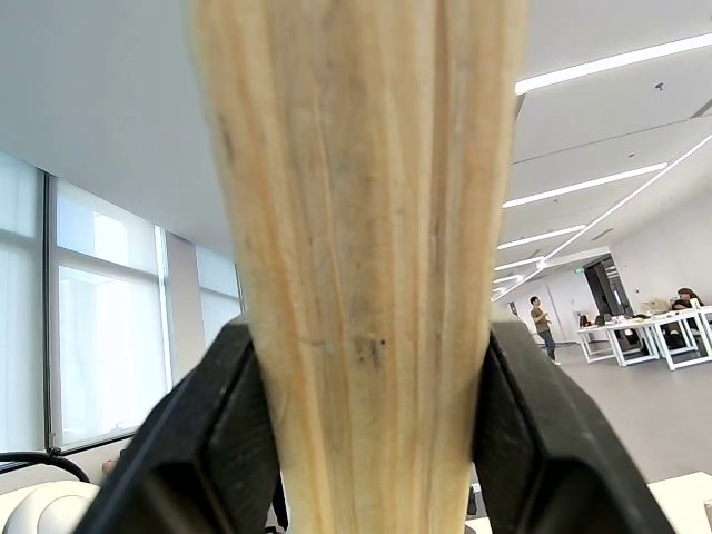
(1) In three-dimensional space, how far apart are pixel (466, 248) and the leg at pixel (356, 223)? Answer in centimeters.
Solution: ~2.0 centimeters
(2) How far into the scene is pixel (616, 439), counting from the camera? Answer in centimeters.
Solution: ~5.2 centimeters
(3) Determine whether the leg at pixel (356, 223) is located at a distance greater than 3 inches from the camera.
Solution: Nope
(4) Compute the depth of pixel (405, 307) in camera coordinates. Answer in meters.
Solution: ~0.062 meters
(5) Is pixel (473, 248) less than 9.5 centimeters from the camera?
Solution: Yep
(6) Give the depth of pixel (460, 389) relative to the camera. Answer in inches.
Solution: ~2.7 inches
